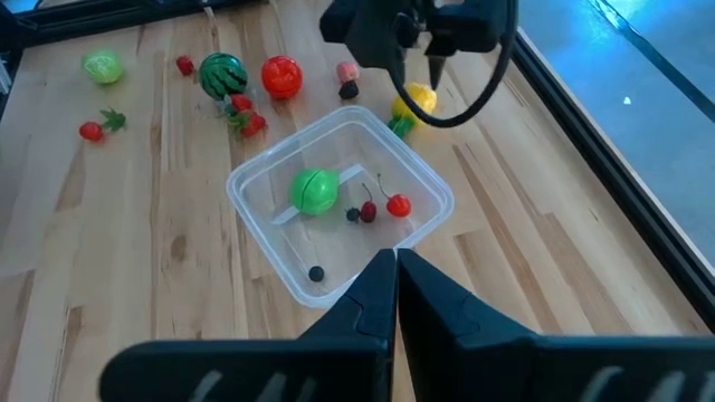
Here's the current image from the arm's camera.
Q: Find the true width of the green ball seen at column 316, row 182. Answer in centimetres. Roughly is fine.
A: It measures about 5 centimetres.
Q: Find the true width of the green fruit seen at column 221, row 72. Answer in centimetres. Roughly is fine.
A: It measures about 6 centimetres.
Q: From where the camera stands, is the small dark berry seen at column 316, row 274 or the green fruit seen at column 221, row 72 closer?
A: The small dark berry is nearer.
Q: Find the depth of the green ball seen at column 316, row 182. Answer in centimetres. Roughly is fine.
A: I'd estimate 38 centimetres.
